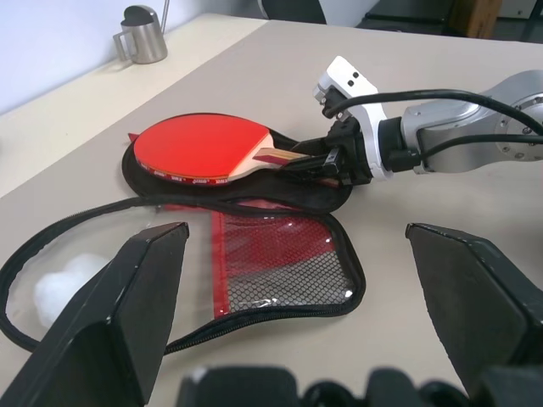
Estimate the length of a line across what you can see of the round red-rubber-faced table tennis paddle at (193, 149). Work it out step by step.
True size: about 16.9 cm
Opposite edges: (134, 149), (278, 149)
Apparent size = 278 - 134 = 144 px
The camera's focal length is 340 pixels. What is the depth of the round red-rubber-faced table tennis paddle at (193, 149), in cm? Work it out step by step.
Depth = focal length * true size / apparent size = 340 * 16.9 / 144 = 39.9 cm
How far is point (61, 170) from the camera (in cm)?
42.5
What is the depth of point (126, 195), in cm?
36.9
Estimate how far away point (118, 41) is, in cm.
69.8
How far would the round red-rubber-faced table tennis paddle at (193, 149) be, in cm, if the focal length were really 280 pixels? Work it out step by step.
Depth = focal length * true size / apparent size = 280 * 16.9 / 144 = 32.9 cm
